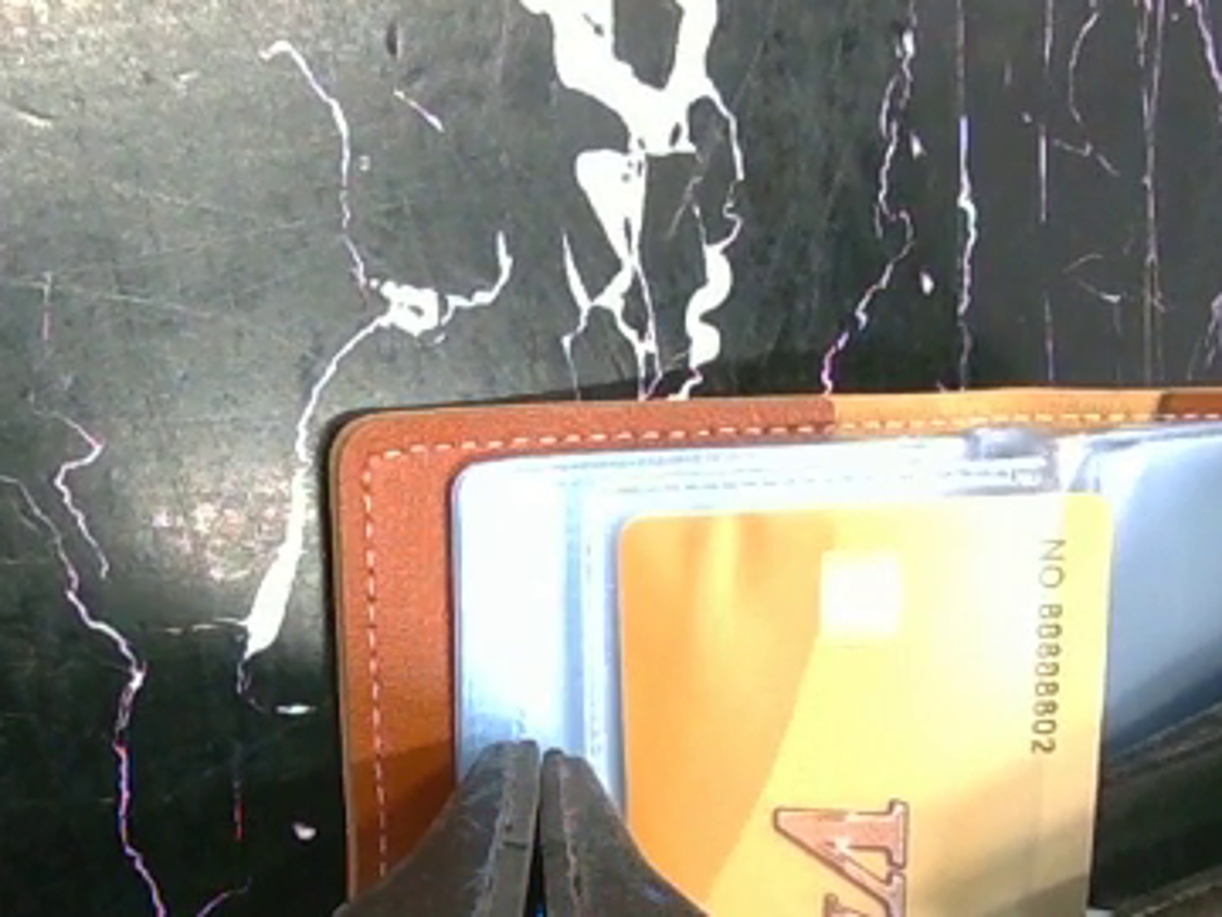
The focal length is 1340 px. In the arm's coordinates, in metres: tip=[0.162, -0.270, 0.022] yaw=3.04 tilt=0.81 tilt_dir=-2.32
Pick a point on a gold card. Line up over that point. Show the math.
Gold card: at (860, 687)
Going straight down, the gripper lands at: (498, 762)
Error right in the image: about 0.030 m
Error up in the image: about 0.013 m
Image right, in the arm's axes = (cos(yaw), sin(yaw)) = (cos(3.04), sin(3.04)) = (-0.995, 0.101)
Image up, in the arm's axes = (-sin(yaw), cos(yaw)) = (-0.101, -0.995)
Move = error right * image right + error up * image up = 0.030 * (-0.995, 0.101) + 0.013 * (-0.101, -0.995) = (-0.031, -0.010) m
Target = tip + move = (0.162, -0.270) + (-0.031, -0.010) = (0.131, -0.280) m
Length of the move = sqrt((-0.031)^2 + (-0.010)^2) = 0.033 m
Lined up to begin with (within 0.02 m)? 0.033 >= 0.02, so no
